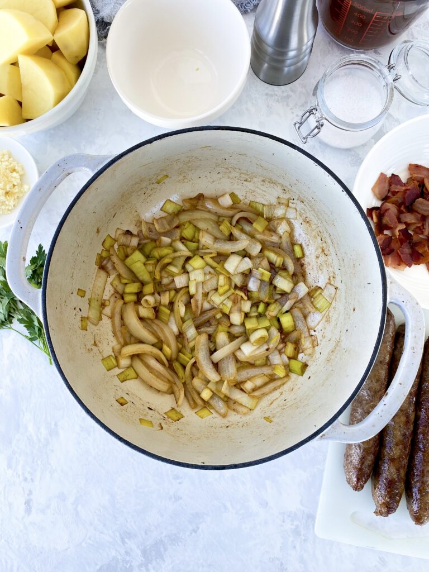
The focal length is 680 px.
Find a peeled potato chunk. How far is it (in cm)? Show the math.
Pixel: (41, 85)
Endpoints: (40, 56), (42, 114)
Size in the image = √((42 - 40)² + (114 - 56)²) = 58 px
Real size ≈ 4.6 cm
Distance from the camera = focal length × real size / size in the image = 680 × 4.6 / 58 = 53.9 cm
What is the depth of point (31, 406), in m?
0.58
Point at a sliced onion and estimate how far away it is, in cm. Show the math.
Pixel: (97, 296)
Endpoints: (94, 325), (101, 268)
Size in the image = √((101 - 94)² + (325 - 268)²) = 57 px
Real size ≈ 4.5 cm
Distance from the camera = focal length × real size / size in the image = 680 × 4.5 / 57 = 53.7 cm
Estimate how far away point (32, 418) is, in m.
0.58
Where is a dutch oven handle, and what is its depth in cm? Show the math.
Pixel: (31, 218)
Endpoints: (11, 289), (70, 156)
Size in the image = √((70 - 11)² + (289 - 156)²) = 145 px
Real size ≈ 10.3 cm
Distance from the camera = focal length × real size / size in the image = 680 × 10.3 / 145 = 48.3 cm
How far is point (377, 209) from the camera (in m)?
0.57
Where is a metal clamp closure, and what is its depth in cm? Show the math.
Pixel: (305, 119)
Endpoints: (300, 141), (318, 108)
Size in the image = √((318 - 300)² + (141 - 108)²) = 38 px
Real size ≈ 3.1 cm
Distance from the camera = focal length × real size / size in the image = 680 × 3.1 / 38 = 55.5 cm
